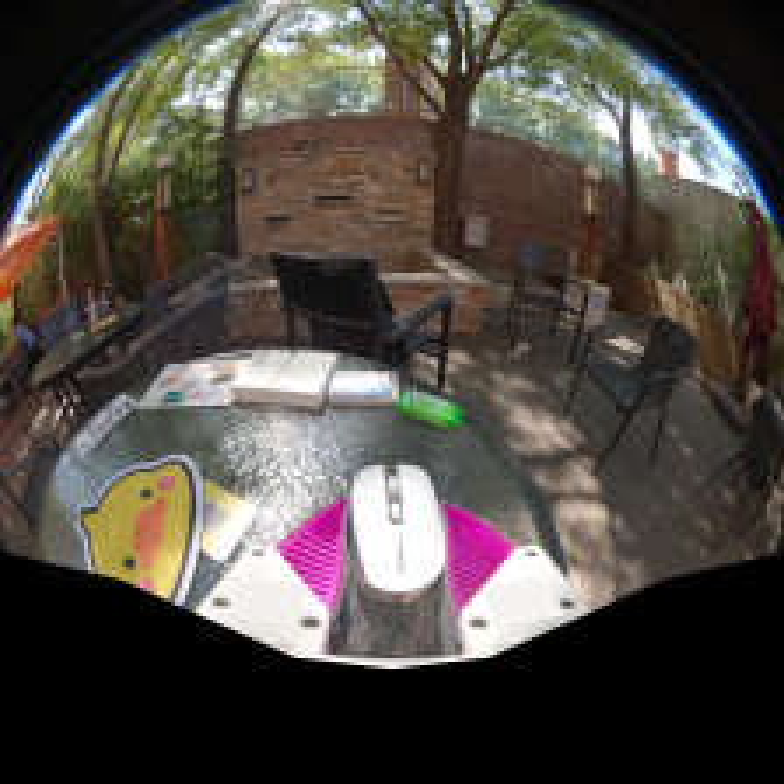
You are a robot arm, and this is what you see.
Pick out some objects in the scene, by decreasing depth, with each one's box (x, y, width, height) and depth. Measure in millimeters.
- black outdoor chair: [504, 242, 84, 122], 2313 mm
- black outdoor chair: [144, 252, 87, 80], 1922 mm
- black outdoor chair: [270, 252, 185, 136], 939 mm
- black outdoor chair: [77, 290, 151, 123], 719 mm
- white box: [270, 350, 70, 60], 465 mm
- white box: [231, 350, 63, 52], 442 mm
- green plastic bottle: [396, 388, 66, 39], 431 mm
- glass patio table: [35, 402, 532, 256], 353 mm
- yellow card: [203, 483, 53, 77], 277 mm

